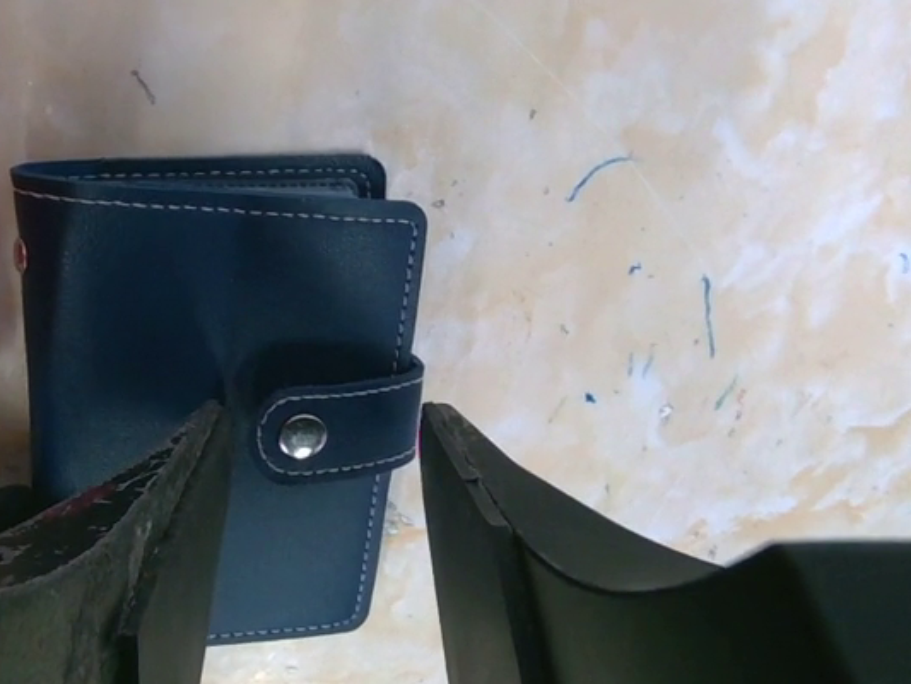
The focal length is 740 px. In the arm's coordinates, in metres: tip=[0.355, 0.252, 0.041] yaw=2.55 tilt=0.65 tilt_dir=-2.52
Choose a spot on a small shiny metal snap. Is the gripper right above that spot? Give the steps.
Small shiny metal snap: at (303, 431)
Spot straight below the gripper: (325, 410)
Gap right in the picture ~ -0.004 m
Gap up in the picture ~ -0.004 m
Picture right, in the arm's axes = (cos(yaw), sin(yaw)) = (cos(2.55), sin(2.55)) = (-0.830, 0.558)
Picture up, in the arm's axes = (-sin(yaw), cos(yaw)) = (-0.558, -0.830)
Move = gap right * picture right + gap up * picture up = -0.004 * (-0.830, 0.558) + (-0.004) * (-0.558, -0.830) = (0.006, 0.001) m
New position = tip + move = (0.355, 0.252) + (0.006, 0.001) = (0.361, 0.253) m
Length of the move = sqrt(0.006**2 + 0.001**2) = 0.006 m
Lined up (within 0.02 m)? 0.006 < 0.02, so yes
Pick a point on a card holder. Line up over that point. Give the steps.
Card holder: at (223, 269)
Spot straight below the gripper: (325, 410)
Gap right in the picture ~ -0.019 m
Gap up in the picture ~ 0.030 m
Picture right, in the arm's axes = (cos(yaw), sin(yaw)) = (cos(2.55), sin(2.55)) = (-0.830, 0.558)
Picture up, in the arm's axes = (-sin(yaw), cos(yaw)) = (-0.558, -0.830)
Move = gap right * picture right + gap up * picture up = -0.019 * (-0.830, 0.558) + 0.030 * (-0.558, -0.830) = (-0.001, -0.036) m
New position = tip + move = (0.355, 0.252) + (-0.001, -0.036) = (0.354, 0.216) m
Length of the move = sqrt((-0.001)**2 + (-0.036)**2) = 0.036 m
Already lined up (within 0.02 m)? 0.036 >= 0.02, so no
